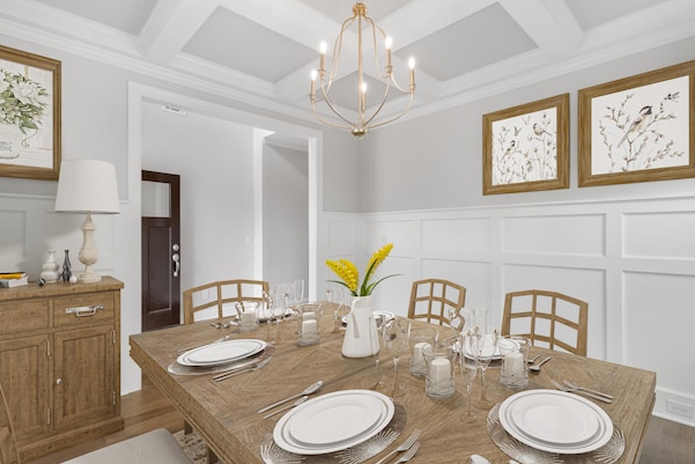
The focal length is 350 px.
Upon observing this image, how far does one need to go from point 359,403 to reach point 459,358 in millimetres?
322

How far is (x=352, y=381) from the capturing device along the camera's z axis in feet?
3.59

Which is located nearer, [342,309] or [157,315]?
[342,309]

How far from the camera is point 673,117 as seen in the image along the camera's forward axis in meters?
2.21

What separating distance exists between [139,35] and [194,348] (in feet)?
7.98

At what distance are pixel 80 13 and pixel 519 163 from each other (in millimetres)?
3384

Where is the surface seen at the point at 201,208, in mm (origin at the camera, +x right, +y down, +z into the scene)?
(-1979, -314, 4803)

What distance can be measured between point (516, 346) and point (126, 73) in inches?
124

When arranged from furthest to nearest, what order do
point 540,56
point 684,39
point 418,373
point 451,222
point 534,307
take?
point 451,222
point 540,56
point 684,39
point 534,307
point 418,373

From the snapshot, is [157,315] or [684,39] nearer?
[684,39]

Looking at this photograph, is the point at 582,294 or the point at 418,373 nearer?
the point at 418,373

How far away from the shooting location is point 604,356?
248 centimetres

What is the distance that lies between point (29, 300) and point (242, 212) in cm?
336

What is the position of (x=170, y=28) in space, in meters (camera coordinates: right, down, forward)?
(-1.13, -1.31, 2.28)

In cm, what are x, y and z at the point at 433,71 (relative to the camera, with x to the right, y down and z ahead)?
(76, -142, 308)

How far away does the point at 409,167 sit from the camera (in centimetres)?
379

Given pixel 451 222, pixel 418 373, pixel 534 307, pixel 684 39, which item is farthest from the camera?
pixel 451 222

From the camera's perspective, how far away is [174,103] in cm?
292

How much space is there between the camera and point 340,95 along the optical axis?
360cm

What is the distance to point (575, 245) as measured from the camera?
103 inches

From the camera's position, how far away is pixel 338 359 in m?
1.28

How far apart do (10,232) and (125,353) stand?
109 cm

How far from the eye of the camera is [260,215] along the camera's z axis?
5.32 m
